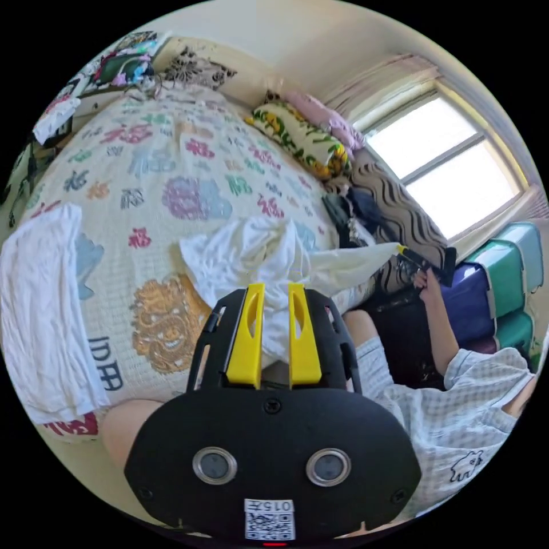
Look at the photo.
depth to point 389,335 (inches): 29.9
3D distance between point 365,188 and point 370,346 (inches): 51.5
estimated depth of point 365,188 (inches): 45.4
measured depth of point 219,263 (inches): 14.8
